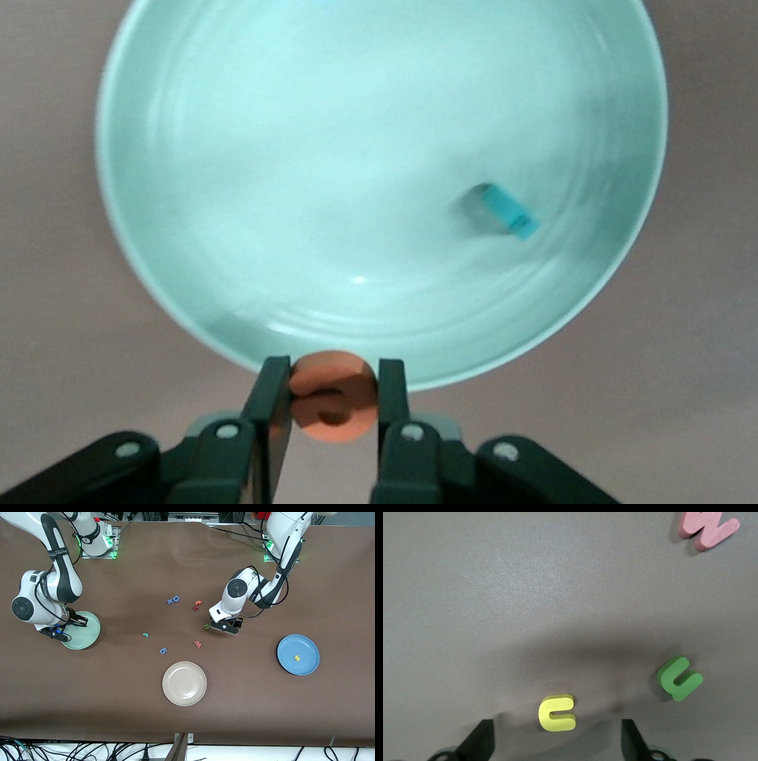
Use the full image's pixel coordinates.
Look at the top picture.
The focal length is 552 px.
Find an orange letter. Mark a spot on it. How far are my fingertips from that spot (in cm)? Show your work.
Where the fingertips would meet: pixel (337, 391), depth ~ 16.4 cm
Orange letter: pixel (330, 396), depth ~ 14.4 cm
Ahead = object depth - fingertip depth = 14.4 - 16.4 = -2.0 cm
Right of the fingertips ~ 0.0 cm
Down from the fingertips ~ -0.6 cm
Distance = sqrt(ahead**2 + right**2 + down**2) = sqrt((-2.0)**2 + 0.0**2 + (-0.6)**2) = 2.1 cm
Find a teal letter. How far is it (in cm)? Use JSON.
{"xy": [505, 212], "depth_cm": 21.5}
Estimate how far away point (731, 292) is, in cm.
26.2
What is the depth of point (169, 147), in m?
0.199
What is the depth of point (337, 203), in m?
0.221
